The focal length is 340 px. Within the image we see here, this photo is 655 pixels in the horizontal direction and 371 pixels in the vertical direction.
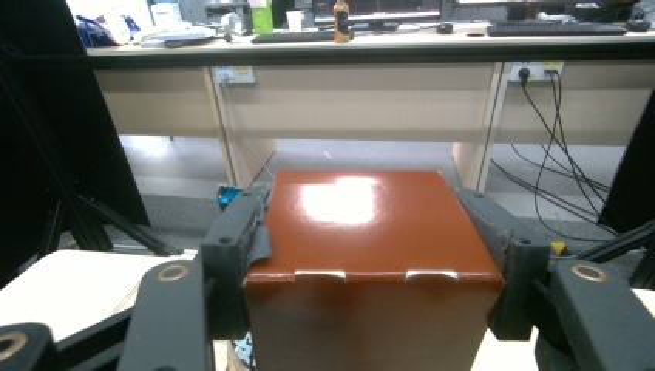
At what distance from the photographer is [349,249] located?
7.1cm

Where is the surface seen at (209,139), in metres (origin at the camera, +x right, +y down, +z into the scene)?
(-0.841, -0.331, 2.395)

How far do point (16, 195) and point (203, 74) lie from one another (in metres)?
0.78

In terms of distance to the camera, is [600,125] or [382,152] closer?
[600,125]

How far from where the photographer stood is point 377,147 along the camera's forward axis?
2.17m

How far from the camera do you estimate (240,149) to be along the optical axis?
1.66 m

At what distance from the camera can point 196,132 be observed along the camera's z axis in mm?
1590

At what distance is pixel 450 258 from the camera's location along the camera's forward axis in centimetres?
7.0

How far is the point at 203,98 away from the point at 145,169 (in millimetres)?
864

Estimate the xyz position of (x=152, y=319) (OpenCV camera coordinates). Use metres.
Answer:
(-0.027, 0.021, 0.052)

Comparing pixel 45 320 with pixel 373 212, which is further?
pixel 45 320

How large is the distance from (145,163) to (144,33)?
2.730 ft

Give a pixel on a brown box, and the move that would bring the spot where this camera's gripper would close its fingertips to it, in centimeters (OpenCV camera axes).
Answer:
(363, 255), offset (-0.1, 0.8, -4.3)

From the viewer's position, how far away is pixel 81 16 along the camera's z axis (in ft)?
4.57

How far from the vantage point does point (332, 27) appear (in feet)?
5.24

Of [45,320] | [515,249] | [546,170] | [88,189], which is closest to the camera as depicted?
[515,249]

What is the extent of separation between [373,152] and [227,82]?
3.341 feet

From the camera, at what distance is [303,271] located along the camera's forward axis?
65 millimetres
